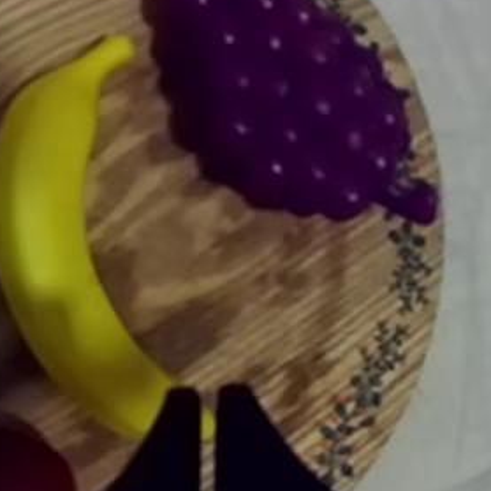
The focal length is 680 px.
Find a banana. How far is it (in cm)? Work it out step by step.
Pixel: (50, 249)
Edge pixels: (51, 70), (93, 418)
Size in the image = √((93 - 51)² + (418 - 70)²) = 351 px
Actual size ≈ 12.9 cm
Depth = focal length × actual size / size in the image = 680 × 12.9 / 351 = 25.0 cm
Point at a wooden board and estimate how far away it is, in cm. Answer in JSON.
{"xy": [226, 303], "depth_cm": 28.5}
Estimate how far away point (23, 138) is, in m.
0.227
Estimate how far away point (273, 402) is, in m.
0.293
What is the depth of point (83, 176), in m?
0.238
